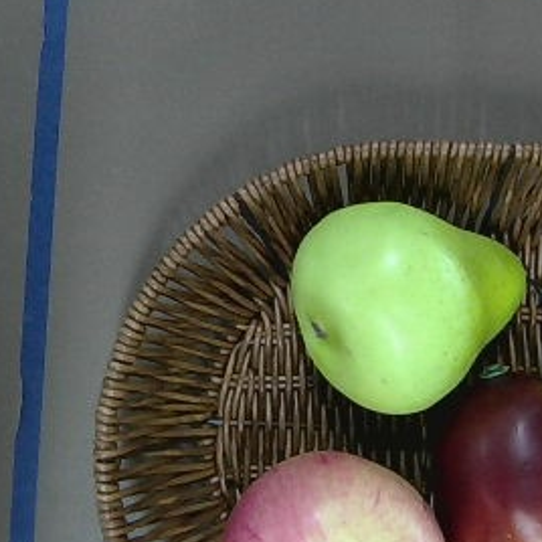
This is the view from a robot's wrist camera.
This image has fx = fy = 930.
Q1. 0.1 m: is the green pear located at (x=401, y=292) wider than that? (yes/no)
A1. No

Q2. I want to know how far the wicker basket located at (x=213, y=393) is from the camera. Give it in metres.
A2. 0.376

